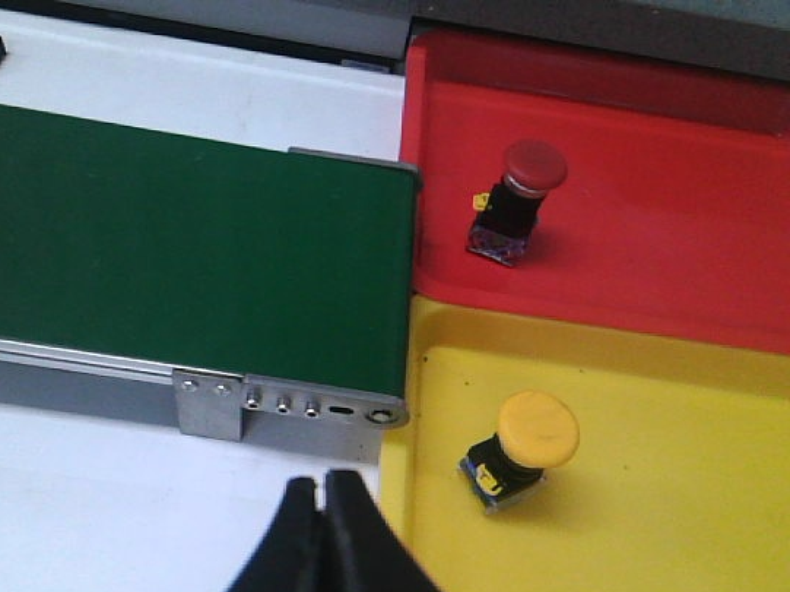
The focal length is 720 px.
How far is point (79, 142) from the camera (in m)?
0.402
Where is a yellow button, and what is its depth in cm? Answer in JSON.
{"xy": [538, 430], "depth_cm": 32.5}
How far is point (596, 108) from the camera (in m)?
0.556
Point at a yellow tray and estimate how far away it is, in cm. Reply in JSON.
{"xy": [635, 581], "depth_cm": 36.7}
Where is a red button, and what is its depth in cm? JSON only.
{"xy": [535, 164], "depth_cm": 41.3}
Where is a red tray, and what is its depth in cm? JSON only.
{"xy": [662, 237], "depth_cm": 49.3}
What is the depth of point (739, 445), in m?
0.412
